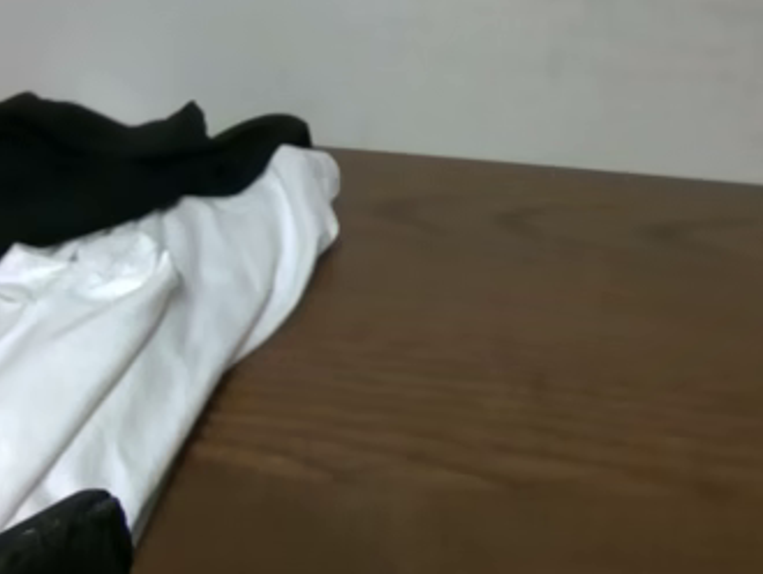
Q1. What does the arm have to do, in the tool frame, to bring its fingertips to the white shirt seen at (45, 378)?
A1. 6.7 in left; 3.8 in down; 6.6 in forward

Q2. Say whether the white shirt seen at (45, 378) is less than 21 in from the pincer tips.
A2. yes

